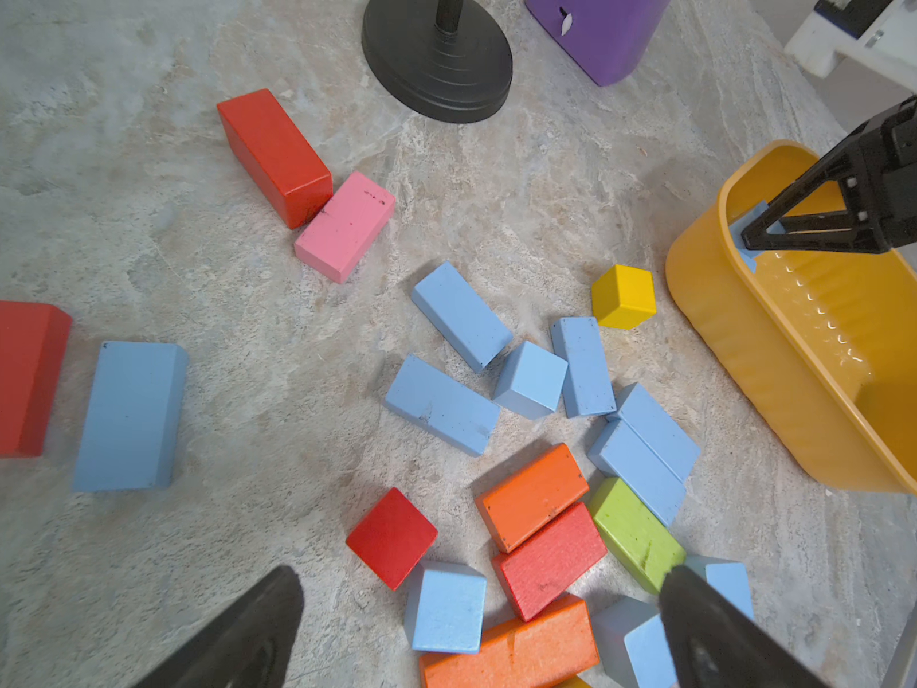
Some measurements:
(1) Which way would a fan aimed from the orange brick at pixel (520, 505) at the blue block at pixel (130, 428) push the air, right or left as seen by the camera?
Solution: Left
(2) If a cursor that belongs on the blue block at pixel (130, 428) sat on the orange brick at pixel (520, 505) instead, which way would it be off, right or left?
Solution: Right
(3) In a depth image where larger numbers mean farther from the camera, which would have the larger value, the blue block at pixel (130, 428) or the yellow cube at pixel (623, 294)?
Solution: The yellow cube
(4) If the photo were rotated 360 degrees, which side would the green brick at pixel (638, 540) end up on, left or right?
Solution: Right
(5) Imagine walking toward the camera from a point far beyond both objects along its line of sight. Which would you reach first, the yellow cube at pixel (623, 294) or the blue block at pixel (130, 428)?
Solution: The yellow cube
